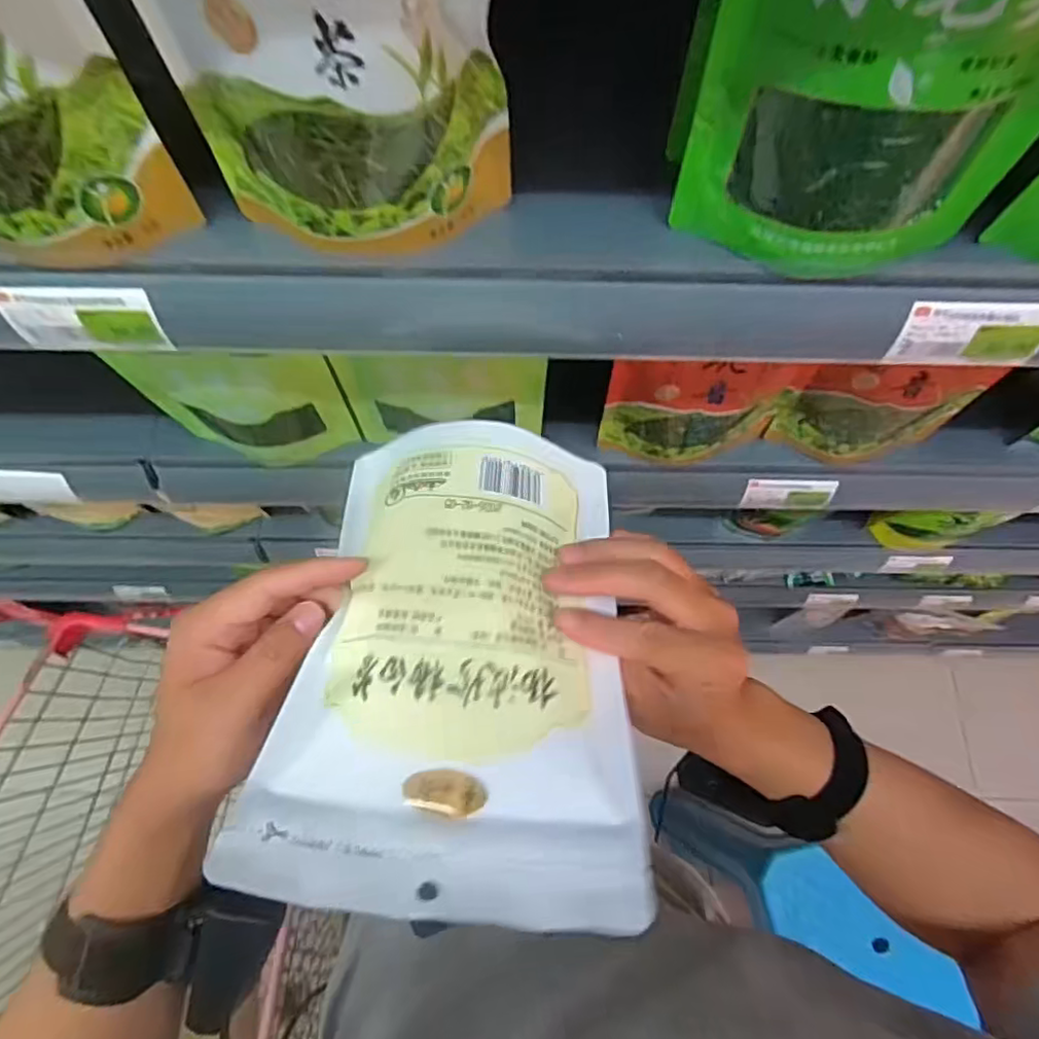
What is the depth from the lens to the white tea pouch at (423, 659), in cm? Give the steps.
Edge pixels: (442, 423), (442, 923)
True span across the view: about 21.8 cm
Span in pixels = 923 - 423 = 500 px
Focal length: about 640 px
Distance = focal length * true span / span in pixels = 640 * 21.8 / 500 = 27.9 cm
